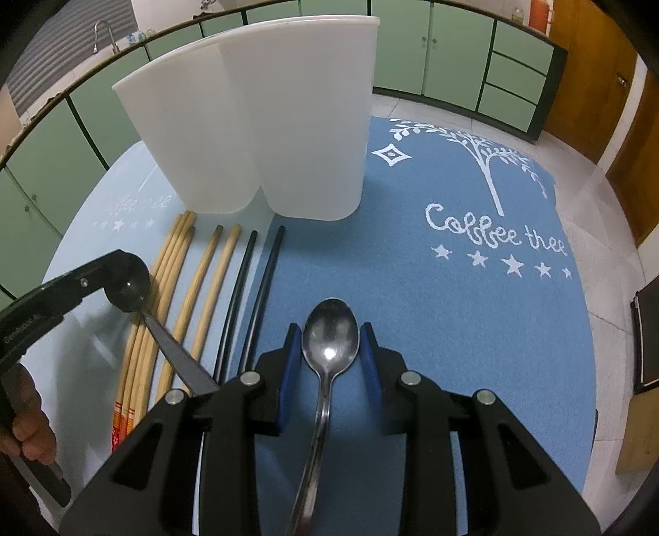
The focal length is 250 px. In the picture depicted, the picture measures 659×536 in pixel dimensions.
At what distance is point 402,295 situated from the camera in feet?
0.444

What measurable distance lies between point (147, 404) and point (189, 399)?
8.5 cm

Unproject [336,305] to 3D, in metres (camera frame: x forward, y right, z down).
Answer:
(0.129, 0.003, 0.018)

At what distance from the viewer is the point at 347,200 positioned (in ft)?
0.494

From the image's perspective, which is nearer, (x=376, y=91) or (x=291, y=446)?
(x=291, y=446)

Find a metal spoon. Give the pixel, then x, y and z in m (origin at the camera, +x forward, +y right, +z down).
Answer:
(330, 334), at (0.120, 0.000, 0.031)

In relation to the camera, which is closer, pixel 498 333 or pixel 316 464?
pixel 316 464

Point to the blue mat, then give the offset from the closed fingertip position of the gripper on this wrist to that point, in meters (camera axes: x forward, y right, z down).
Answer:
(453,330), offset (-0.006, 0.066, -0.004)

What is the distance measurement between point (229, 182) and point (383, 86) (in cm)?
170.3

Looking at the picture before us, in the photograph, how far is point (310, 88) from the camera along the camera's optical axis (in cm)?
8.3

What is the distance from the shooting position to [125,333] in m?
0.129

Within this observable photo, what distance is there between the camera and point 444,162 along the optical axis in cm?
19.2

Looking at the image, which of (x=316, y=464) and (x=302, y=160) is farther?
(x=302, y=160)

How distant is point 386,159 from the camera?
19.4 centimetres

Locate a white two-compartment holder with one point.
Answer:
[264, 124]

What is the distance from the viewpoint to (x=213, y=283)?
5.64 inches

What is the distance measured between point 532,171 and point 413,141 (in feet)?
0.459

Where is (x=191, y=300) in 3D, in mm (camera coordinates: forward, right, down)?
(137, -85, 19)

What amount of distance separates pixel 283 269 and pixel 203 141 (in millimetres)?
90

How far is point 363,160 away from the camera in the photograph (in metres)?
0.132
